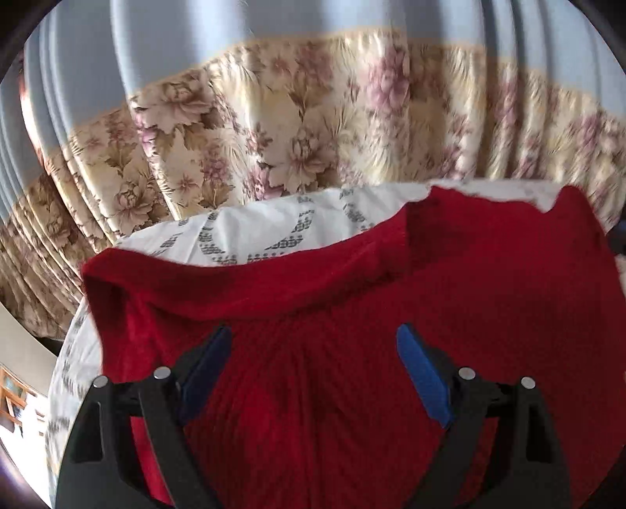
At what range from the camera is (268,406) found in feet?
0.43

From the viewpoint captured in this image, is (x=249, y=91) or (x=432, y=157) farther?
(x=432, y=157)

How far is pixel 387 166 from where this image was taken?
430 millimetres

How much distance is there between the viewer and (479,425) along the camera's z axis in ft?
0.14

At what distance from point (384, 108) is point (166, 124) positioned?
1.417ft

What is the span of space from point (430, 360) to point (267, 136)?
0.42 m

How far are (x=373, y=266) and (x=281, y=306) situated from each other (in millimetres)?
77

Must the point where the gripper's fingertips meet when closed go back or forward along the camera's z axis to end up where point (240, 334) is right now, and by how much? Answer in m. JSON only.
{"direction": "forward", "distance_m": 0.039}

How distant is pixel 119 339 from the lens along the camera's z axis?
161 millimetres

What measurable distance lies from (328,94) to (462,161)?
1.043 feet

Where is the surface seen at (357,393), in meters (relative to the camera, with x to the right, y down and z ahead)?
(0.027, 0.086, 0.133)

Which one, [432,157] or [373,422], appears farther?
[432,157]

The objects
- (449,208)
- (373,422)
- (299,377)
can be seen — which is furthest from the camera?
(449,208)

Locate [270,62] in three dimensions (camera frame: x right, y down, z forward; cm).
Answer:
(-7.3, -33.0, 30.4)

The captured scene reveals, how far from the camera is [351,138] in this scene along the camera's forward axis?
0.45 metres

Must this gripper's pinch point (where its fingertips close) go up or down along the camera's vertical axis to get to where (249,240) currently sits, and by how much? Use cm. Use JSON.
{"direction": "up", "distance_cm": 5.5}

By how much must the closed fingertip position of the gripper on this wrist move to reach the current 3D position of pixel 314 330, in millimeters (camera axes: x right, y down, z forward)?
(1, 18, 37)

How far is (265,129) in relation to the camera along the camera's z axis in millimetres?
376

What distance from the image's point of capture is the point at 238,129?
39.0 cm

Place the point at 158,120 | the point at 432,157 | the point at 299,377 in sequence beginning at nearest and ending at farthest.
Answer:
the point at 299,377, the point at 158,120, the point at 432,157

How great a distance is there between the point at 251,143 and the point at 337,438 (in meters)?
0.44

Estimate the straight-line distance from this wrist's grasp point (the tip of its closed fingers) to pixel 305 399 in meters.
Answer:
0.06

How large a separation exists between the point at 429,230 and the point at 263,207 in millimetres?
218

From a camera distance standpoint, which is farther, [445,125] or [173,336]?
[445,125]

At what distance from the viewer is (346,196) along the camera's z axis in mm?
309

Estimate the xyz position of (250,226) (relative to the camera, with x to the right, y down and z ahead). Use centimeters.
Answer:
(-8.1, -4.0, 30.2)

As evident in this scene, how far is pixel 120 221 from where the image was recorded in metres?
0.46
